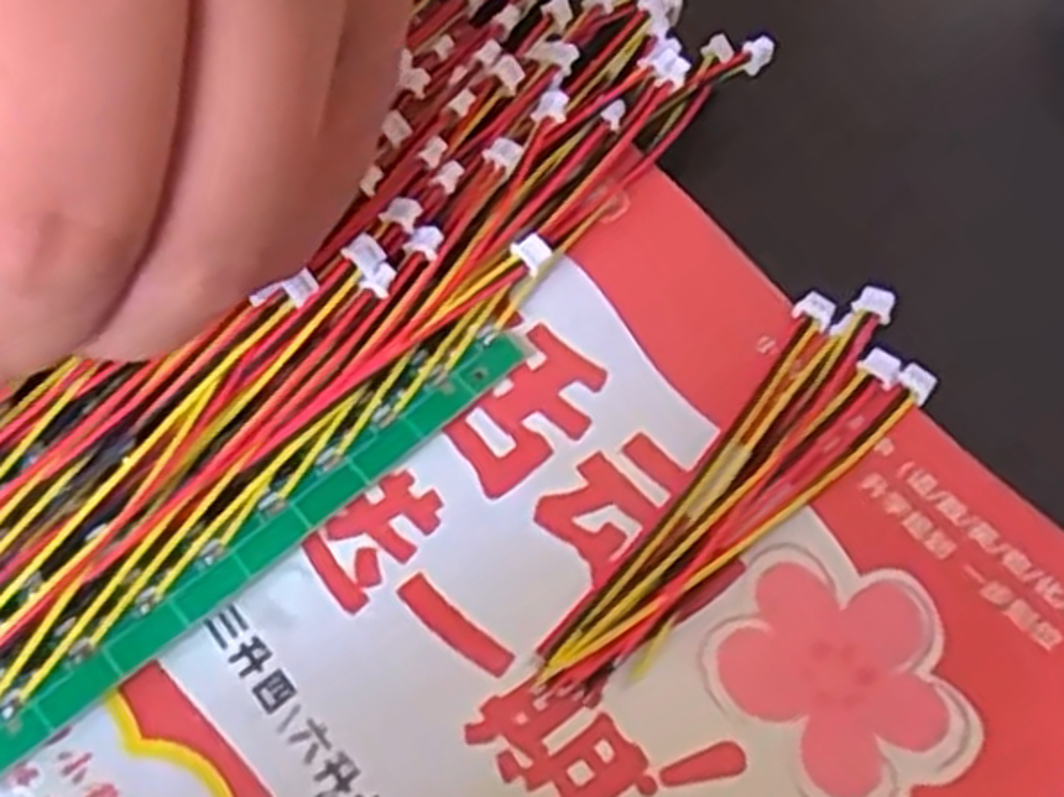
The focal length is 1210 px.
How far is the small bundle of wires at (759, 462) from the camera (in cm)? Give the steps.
Opposite edges: (538, 683), (893, 355)
True span ≈ 6.8 cm
Span in pixels = √((893 - 538)² + (683 - 355)²) = 483 px
Depth = focal length × true span / span in pixels = 1210 × 6.8 / 483 = 17.0 cm
